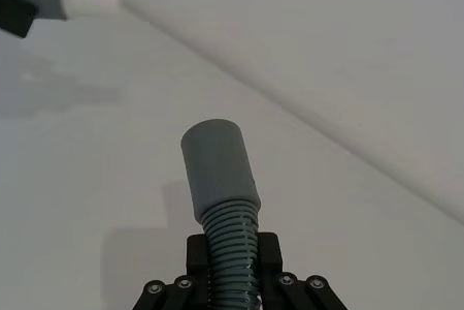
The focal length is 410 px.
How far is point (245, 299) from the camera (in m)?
0.15
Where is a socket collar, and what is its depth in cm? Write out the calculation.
Pixel: (219, 168)
Edge pixels: (187, 174), (249, 161)
Span in pixels = √((249 − 187)² + (174 − 161)²) = 63 px
Real span ≈ 2.7 cm
Distance from the camera = focal length × real span ÷ span in pixels = 410 × 2.7 ÷ 63 = 17.6 cm
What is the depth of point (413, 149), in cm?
35.1
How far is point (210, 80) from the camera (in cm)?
37.2
